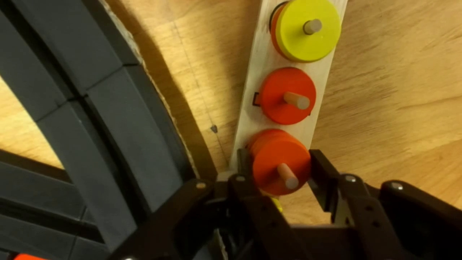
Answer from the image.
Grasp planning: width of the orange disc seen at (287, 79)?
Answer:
35 mm
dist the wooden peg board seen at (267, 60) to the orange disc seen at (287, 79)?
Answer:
18 mm
